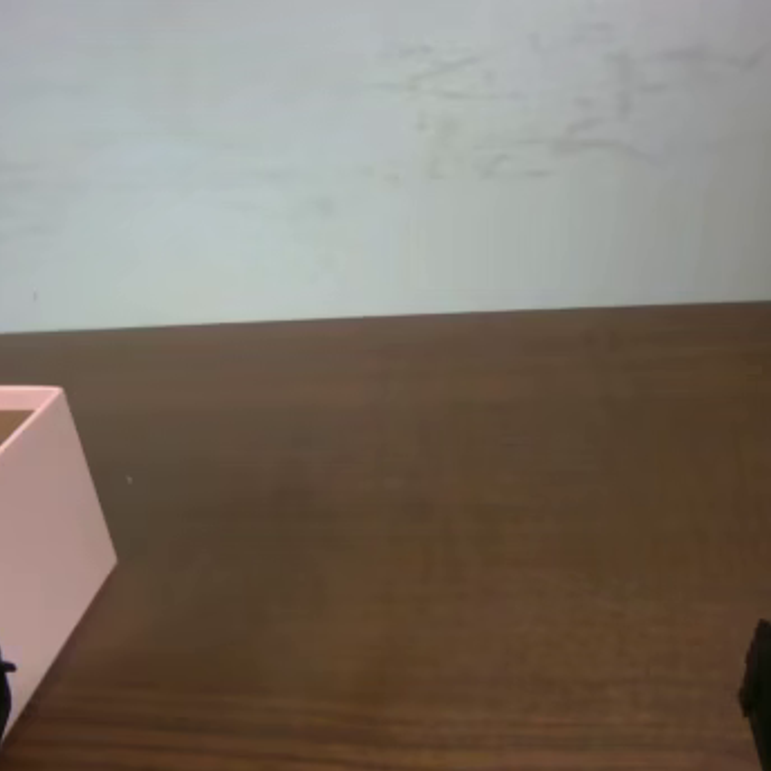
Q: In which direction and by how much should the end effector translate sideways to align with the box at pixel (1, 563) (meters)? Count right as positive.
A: -0.139
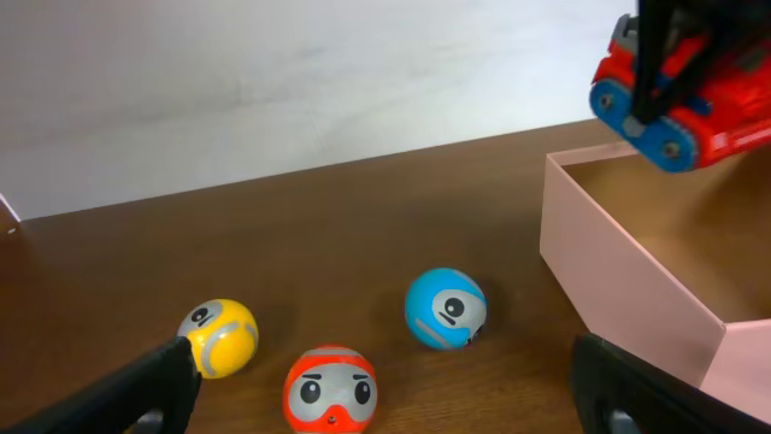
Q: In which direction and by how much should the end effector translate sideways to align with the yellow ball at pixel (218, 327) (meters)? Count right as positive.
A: -0.119
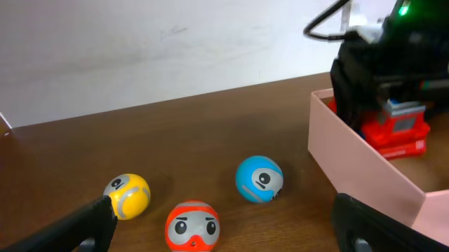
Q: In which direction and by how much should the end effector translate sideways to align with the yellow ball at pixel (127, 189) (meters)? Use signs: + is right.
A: -0.119
